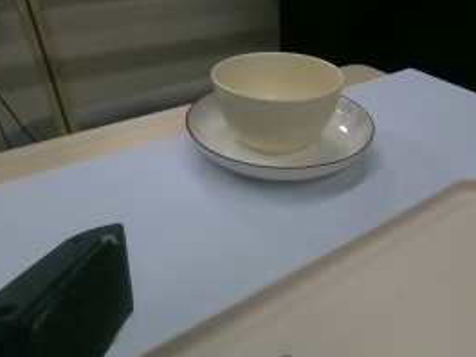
Question: will need to grip the cream glazed ceramic bowl, how wide is it
I need it in mm. Digits only.
Answer: 103

Question: whats closer to the camera the plate at [354, 137] or the tray
Answer: tray

Question: how far is the cream glazed ceramic bowl at [276, 87] from the tray at [370, 343] in real life
I need it in mm. Digits only.
Answer: 282

